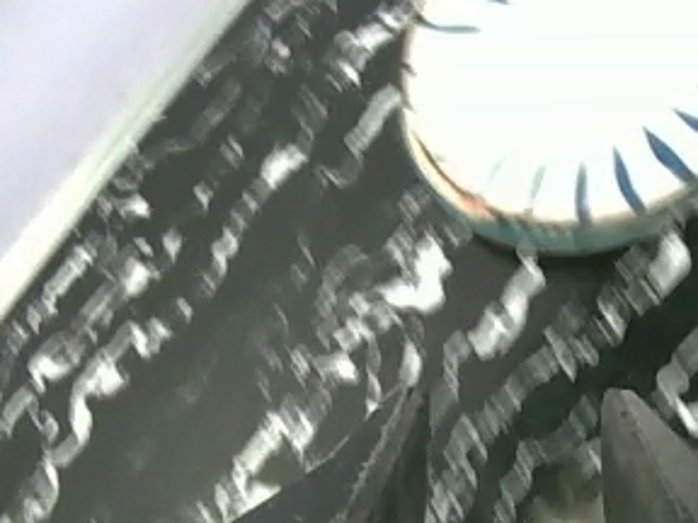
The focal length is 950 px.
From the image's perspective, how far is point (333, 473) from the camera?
0.110m

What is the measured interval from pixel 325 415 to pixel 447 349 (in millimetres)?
73

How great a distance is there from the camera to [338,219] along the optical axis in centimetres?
54.3

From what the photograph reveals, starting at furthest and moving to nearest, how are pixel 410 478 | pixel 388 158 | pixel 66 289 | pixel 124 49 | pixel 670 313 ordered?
pixel 124 49, pixel 66 289, pixel 388 158, pixel 670 313, pixel 410 478

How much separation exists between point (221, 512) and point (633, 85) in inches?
11.95

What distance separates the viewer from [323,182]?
21.94 inches

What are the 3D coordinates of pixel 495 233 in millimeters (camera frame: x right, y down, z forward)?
(72, -14, 464)

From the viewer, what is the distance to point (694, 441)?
1.322 feet

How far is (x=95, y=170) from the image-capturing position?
0.650m

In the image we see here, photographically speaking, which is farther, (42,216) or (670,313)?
(42,216)

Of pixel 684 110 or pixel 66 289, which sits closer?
pixel 684 110

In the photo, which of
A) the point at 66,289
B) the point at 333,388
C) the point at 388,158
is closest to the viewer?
the point at 333,388

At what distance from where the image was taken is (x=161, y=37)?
26.66 inches

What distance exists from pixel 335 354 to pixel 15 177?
311 mm

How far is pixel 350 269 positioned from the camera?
1.726 ft

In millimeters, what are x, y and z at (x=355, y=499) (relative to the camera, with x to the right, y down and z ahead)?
(1, 25, 98)

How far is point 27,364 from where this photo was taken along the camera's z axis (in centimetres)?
61.2

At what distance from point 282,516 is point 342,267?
434mm

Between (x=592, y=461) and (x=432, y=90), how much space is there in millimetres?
215

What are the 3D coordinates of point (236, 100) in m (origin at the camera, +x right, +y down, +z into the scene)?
(-0.067, -0.100, 0.614)

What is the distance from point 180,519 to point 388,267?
6.75 inches

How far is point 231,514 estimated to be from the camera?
0.504m
